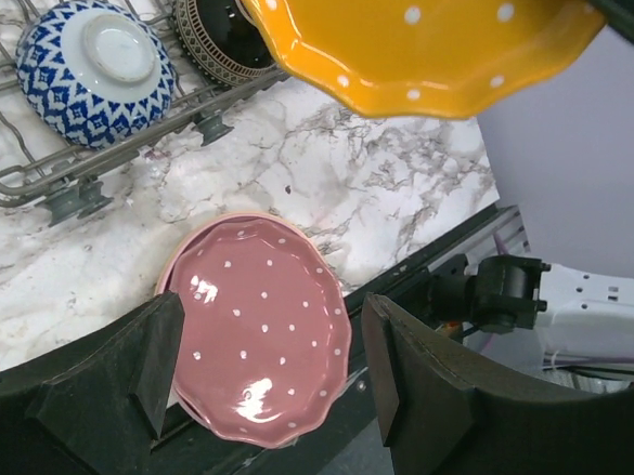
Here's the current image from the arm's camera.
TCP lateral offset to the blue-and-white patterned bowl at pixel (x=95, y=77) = Left 128 millimeters.
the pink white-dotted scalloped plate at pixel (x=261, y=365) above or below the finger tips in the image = Below.
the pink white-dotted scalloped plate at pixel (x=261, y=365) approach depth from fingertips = 83 millimeters.
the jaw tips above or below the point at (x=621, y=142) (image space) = Below.
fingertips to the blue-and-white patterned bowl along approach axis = 198 millimeters.
